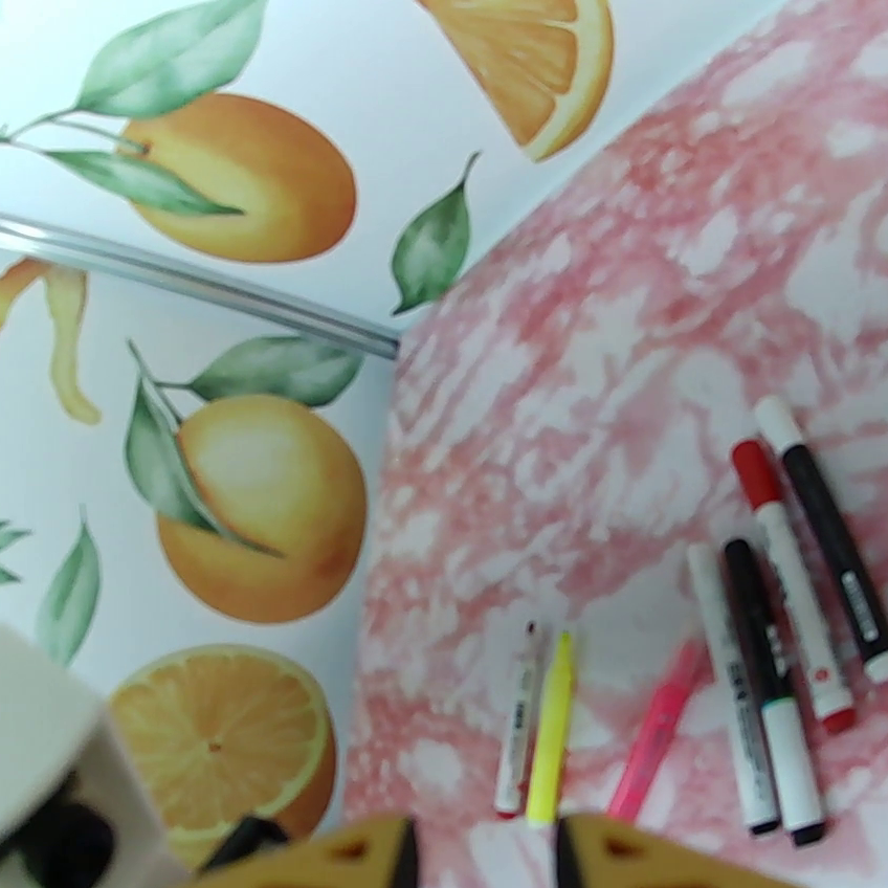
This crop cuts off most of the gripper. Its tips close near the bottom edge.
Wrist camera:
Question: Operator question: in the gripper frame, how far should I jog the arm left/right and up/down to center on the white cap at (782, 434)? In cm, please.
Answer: right 13.2 cm, then down 2.3 cm

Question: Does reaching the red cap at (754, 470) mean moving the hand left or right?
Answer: right

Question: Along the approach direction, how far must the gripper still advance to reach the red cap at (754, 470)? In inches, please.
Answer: 8.8 in

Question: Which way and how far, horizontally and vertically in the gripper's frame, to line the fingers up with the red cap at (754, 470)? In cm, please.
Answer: right 12.1 cm, then down 4.2 cm

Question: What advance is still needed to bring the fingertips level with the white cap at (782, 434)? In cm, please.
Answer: 22.3 cm

